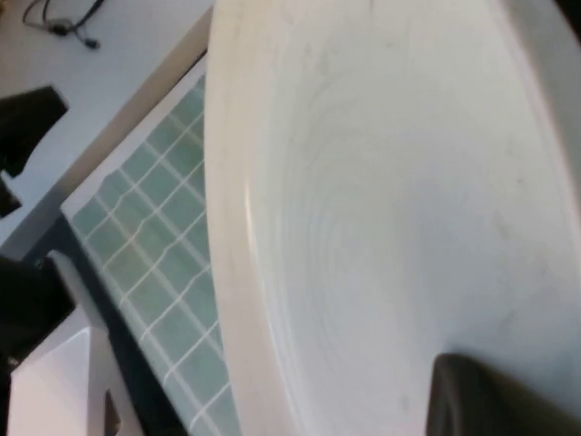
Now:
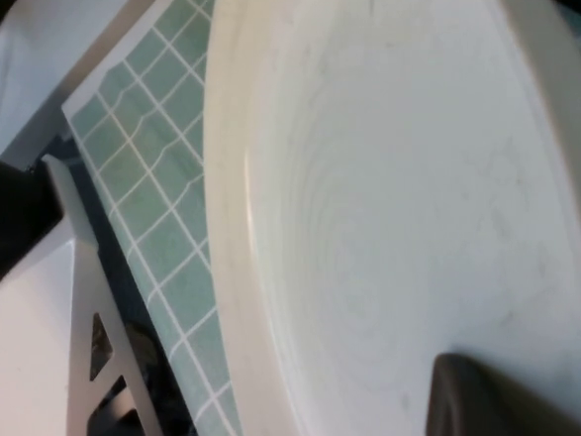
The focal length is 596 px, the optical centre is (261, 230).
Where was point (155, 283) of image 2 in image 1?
[170, 365]
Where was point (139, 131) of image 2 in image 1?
[140, 231]
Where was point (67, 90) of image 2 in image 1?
[66, 191]
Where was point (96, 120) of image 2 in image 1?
[97, 220]
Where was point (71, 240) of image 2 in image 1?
[86, 328]
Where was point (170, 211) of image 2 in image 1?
[178, 301]
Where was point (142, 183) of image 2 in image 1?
[147, 277]
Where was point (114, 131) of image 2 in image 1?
[115, 231]
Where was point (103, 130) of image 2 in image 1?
[104, 230]
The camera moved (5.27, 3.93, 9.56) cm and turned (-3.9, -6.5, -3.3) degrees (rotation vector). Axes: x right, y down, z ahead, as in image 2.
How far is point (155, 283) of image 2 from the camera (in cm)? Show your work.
Match in image 1: (170, 365)
Lens distortion: small
With the camera's turn undone = (170, 365) rotated by (3.9, 6.5, 3.3) degrees = (233, 318)
Shift in x = 233 - 155 = 78 px
Pixels from centre = 233 - 261 = -28 px
Depth = (focal length × move right - pixels from centre × move ahead) / shift = (596 × 5.27 - (-28) × 9.56) / 78 = (3140.92 - (-267.68)) / 78 = 3408.6 / 78 = 43.7 cm
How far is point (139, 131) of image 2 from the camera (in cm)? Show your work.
Match in image 1: (140, 231)
Lens distortion: small
With the camera's turn undone = (140, 231) rotated by (3.9, 6.5, 3.3) degrees = (210, 186)
Shift in x = 210 - 139 = 71 px
Pixels from centre = 210 - 261 = -51 px
Depth = (focal length × move right - pixels from centre × move ahead) / shift = (596 × 5.27 - (-51) × 9.56) / 71 = (3140.92 - (-487.56)) / 71 = 3628.48 / 71 = 51.1 cm
